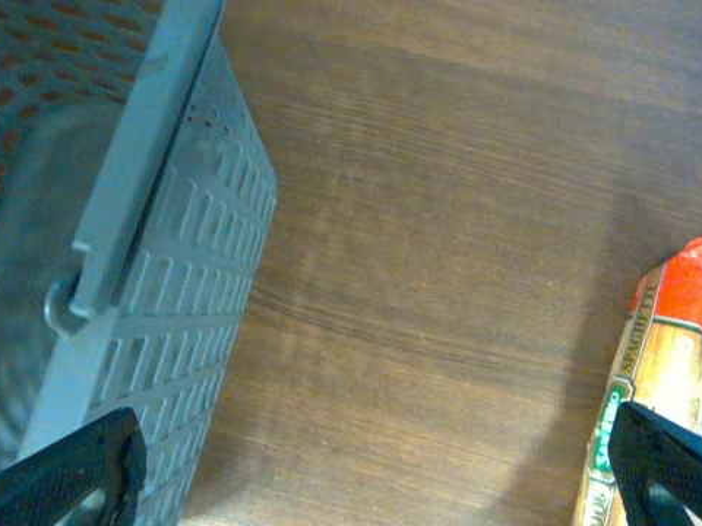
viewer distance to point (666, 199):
39.9cm
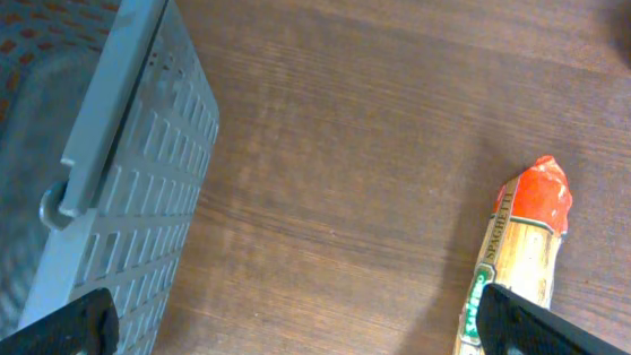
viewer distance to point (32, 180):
39.3cm
